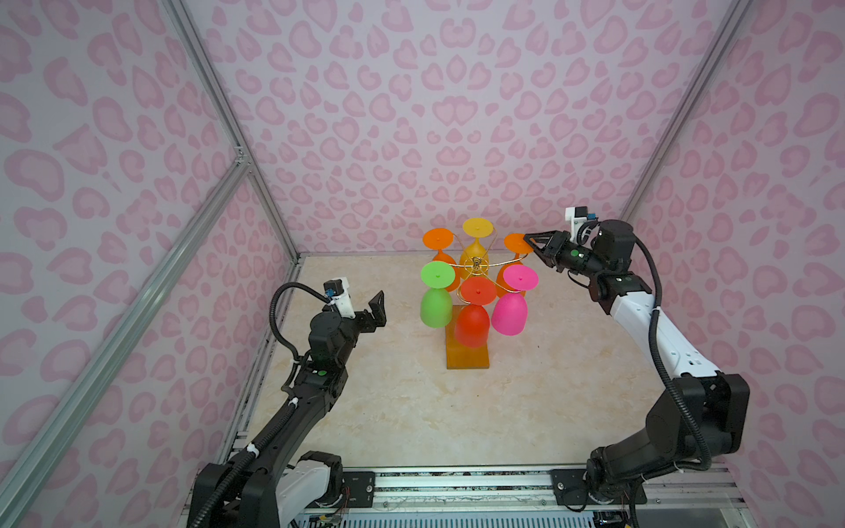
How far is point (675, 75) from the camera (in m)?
0.82
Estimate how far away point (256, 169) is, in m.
0.97
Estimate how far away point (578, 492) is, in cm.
73.7
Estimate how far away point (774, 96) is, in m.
0.67
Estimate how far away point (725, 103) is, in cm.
76.8
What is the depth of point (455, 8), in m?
0.73
